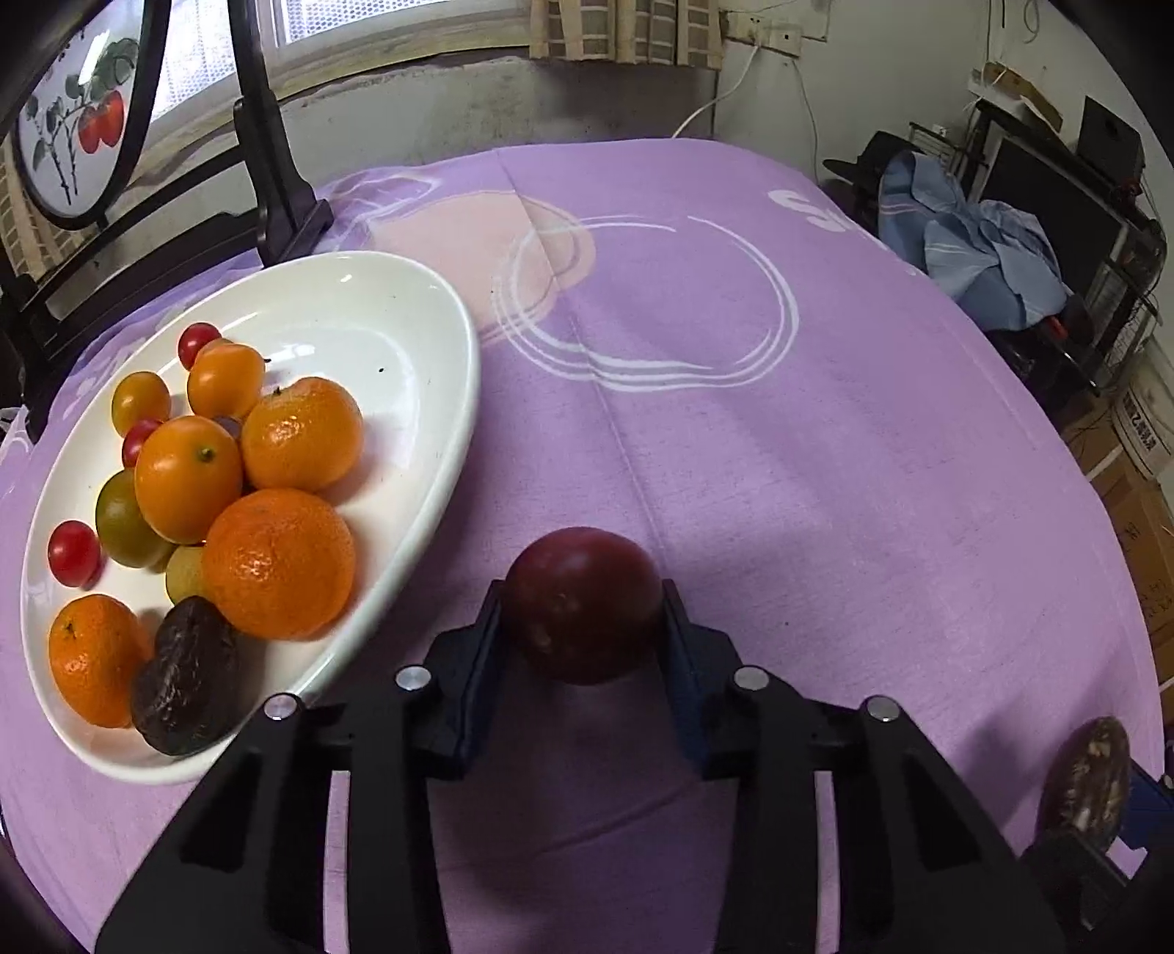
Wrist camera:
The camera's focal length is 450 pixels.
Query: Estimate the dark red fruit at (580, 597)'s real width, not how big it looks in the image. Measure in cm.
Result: ~3.7cm
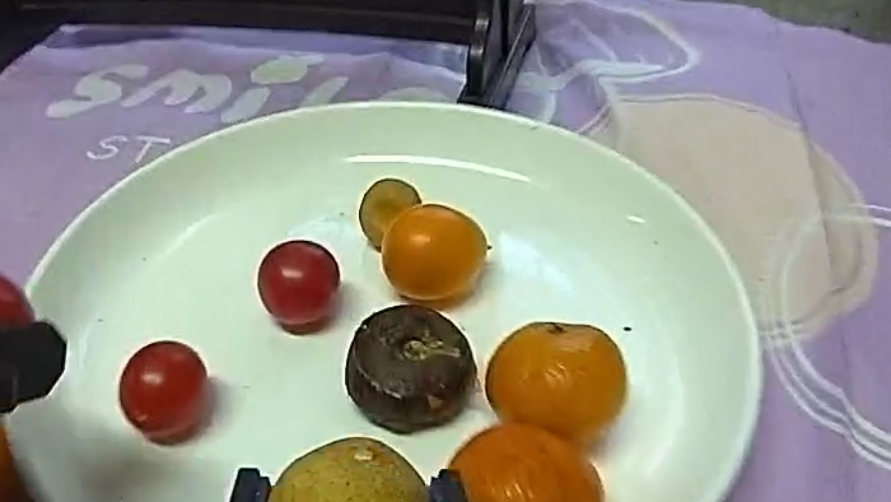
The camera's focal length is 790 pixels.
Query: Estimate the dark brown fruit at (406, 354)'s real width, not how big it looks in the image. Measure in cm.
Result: ~4.1cm
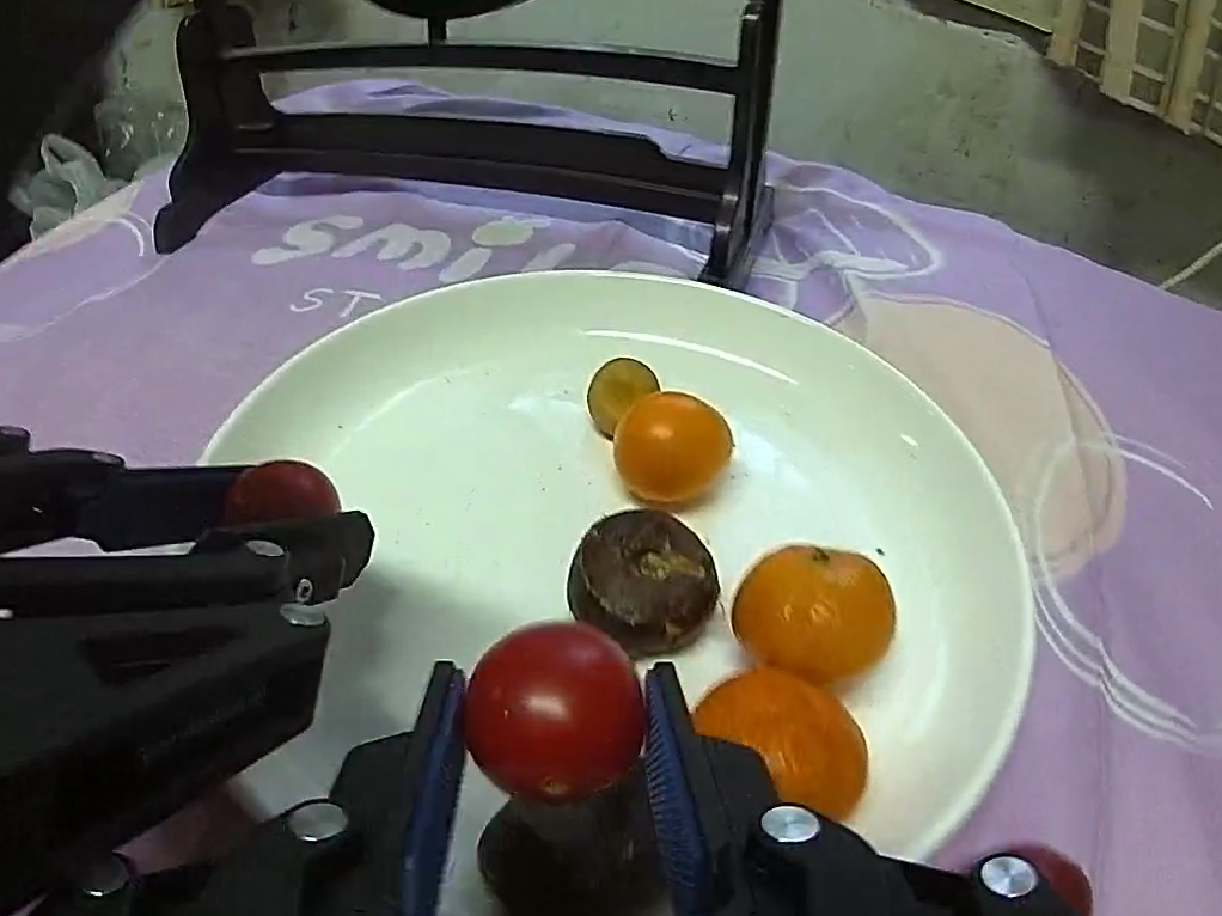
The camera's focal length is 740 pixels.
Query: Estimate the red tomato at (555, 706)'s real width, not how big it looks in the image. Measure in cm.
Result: ~2.8cm
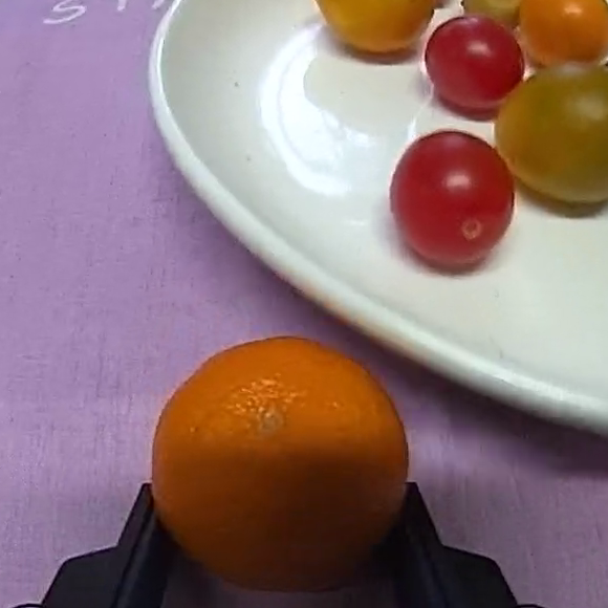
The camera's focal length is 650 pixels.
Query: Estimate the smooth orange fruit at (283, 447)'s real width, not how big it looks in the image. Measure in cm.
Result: ~4.3cm
